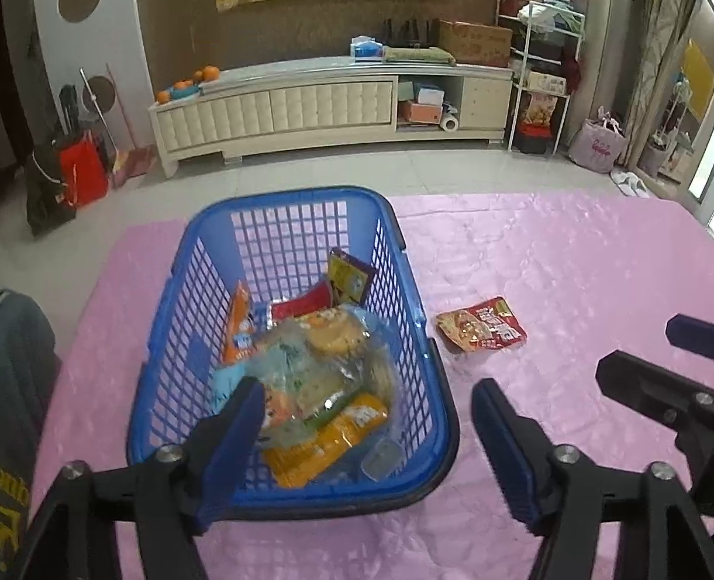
deeper of point (75, 275) and point (137, 60):
point (137, 60)
camera range gap point (359, 556) over point (602, 373):
10.5 centimeters
more distant of point (228, 392) / point (518, 307):
point (518, 307)
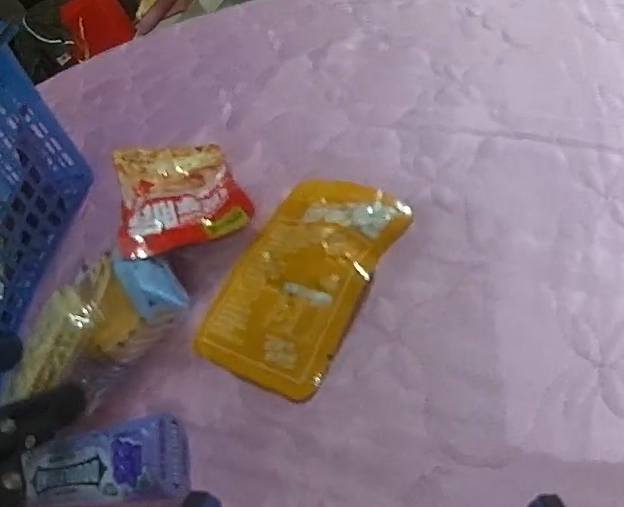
deeper of point (149, 13) and point (593, 232):
point (149, 13)
camera range gap point (203, 137) over point (3, 280):
4.6 centimeters
more distant of point (65, 67) / point (612, 0):
point (65, 67)
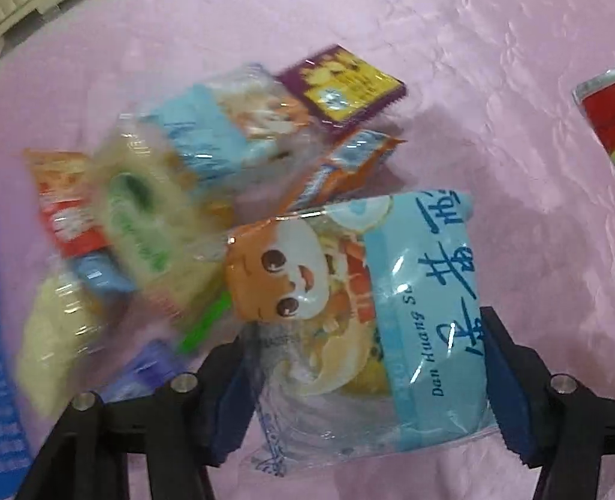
deeper of point (367, 275) and point (460, 177):
point (460, 177)
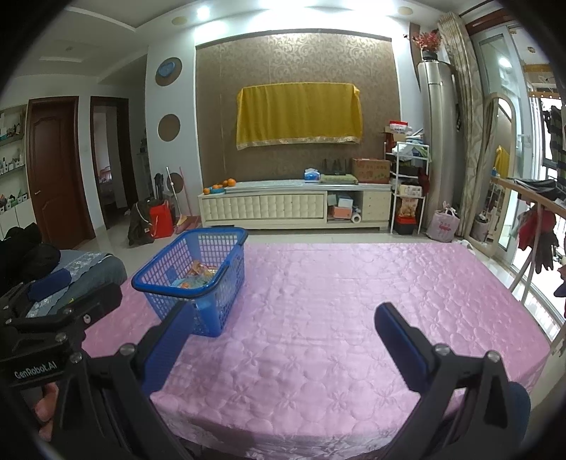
deeper of point (310, 144) and point (265, 304):
point (310, 144)
